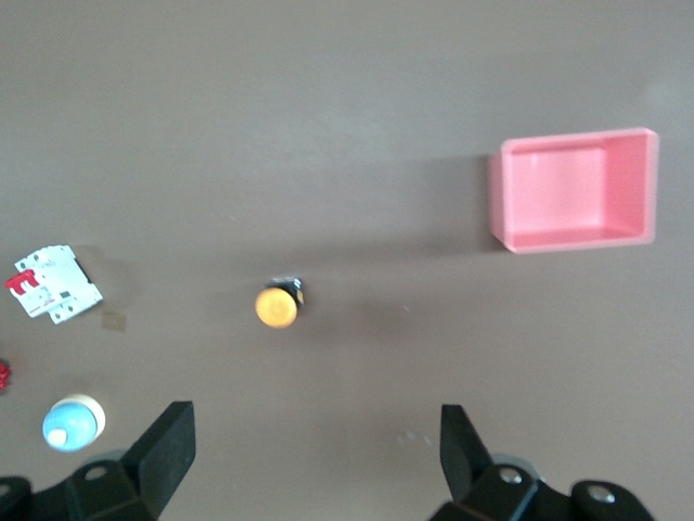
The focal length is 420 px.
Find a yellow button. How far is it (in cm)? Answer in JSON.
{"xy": [275, 306], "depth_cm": 42.0}
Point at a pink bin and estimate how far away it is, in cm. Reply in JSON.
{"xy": [572, 190], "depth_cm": 47.7}
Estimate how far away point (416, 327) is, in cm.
50.6
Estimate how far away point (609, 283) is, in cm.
49.6
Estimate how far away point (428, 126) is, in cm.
46.6
